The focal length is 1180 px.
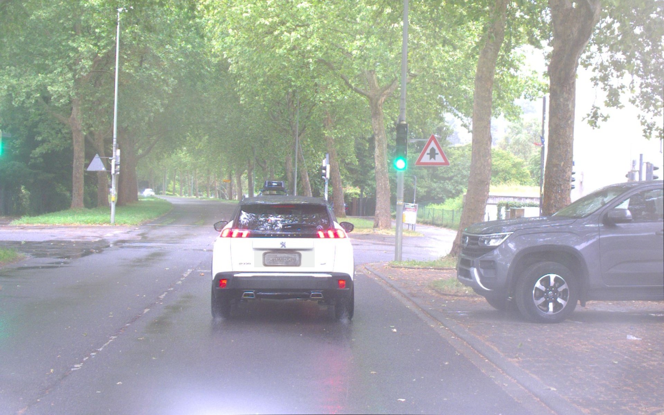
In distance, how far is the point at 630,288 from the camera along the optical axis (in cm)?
1476

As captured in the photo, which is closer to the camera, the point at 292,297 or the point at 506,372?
the point at 506,372

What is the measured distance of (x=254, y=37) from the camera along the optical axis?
45.5m

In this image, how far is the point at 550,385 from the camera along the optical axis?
9752mm

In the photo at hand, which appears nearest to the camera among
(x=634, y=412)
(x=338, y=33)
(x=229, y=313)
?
(x=634, y=412)

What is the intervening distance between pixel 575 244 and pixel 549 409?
6.21 meters

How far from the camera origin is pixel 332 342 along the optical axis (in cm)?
1384

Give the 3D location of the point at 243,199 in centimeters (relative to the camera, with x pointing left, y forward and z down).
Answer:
(100, 1383, -5)

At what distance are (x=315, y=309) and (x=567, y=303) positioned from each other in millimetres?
3136

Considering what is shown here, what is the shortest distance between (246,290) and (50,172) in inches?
2647

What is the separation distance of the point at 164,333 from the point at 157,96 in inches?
1782

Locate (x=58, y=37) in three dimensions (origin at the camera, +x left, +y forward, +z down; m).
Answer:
(12.83, 56.07, -7.77)

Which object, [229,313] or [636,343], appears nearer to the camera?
[636,343]

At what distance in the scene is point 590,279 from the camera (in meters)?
14.7

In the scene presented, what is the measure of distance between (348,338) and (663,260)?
4.13 meters

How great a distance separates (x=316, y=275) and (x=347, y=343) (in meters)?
0.90

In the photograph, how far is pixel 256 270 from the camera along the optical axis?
13.9 metres

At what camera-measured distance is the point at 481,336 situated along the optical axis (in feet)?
43.3

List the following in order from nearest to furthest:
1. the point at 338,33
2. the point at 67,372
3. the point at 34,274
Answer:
the point at 67,372
the point at 34,274
the point at 338,33

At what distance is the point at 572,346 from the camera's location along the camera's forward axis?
41.2 ft

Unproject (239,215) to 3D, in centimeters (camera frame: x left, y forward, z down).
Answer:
(106, 1393, 15)

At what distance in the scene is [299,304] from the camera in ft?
46.3
